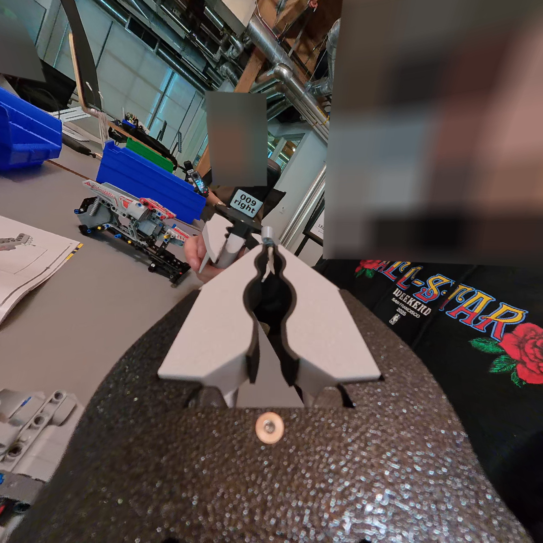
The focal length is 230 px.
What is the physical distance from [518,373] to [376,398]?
0.25 meters

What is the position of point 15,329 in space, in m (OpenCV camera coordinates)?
(-0.196, 0.044, 0.174)

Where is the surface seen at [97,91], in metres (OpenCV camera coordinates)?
(-0.774, -0.801, 1.013)

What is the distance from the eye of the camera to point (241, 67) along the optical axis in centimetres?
415.5

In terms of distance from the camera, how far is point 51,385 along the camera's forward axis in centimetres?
15.5

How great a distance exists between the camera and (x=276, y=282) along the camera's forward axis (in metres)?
0.46

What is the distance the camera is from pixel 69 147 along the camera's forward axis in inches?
30.55

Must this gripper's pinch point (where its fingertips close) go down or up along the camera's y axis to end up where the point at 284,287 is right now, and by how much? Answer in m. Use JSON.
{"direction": "down", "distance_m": 0.022}

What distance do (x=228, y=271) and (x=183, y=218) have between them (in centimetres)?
71.0

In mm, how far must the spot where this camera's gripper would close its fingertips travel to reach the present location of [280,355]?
263

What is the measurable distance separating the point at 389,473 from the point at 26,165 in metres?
0.66

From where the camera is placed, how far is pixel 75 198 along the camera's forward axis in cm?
44.3

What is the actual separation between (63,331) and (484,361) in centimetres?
39.0

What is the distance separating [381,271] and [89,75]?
134.6 centimetres

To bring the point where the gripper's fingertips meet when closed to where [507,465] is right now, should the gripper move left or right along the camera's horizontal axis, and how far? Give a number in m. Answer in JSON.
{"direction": "right", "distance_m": 0.191}

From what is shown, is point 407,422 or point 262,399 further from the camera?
point 262,399

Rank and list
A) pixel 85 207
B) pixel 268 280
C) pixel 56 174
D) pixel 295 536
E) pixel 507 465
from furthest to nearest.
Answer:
pixel 56 174
pixel 268 280
pixel 85 207
pixel 507 465
pixel 295 536

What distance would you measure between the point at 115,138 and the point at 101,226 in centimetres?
284.1

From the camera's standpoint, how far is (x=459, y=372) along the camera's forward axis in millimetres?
232

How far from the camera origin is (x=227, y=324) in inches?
3.17

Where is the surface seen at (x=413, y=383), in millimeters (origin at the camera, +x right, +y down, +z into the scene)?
(39, 31, 63)

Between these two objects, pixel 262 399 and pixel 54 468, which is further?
pixel 262 399

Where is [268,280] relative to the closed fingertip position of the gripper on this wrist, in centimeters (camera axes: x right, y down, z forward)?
(-0.7, 3.3, 30.3)

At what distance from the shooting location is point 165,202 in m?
0.69

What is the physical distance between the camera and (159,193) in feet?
2.21

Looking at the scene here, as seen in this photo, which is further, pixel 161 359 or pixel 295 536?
pixel 161 359

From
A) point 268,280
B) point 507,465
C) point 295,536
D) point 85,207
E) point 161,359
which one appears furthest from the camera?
point 268,280
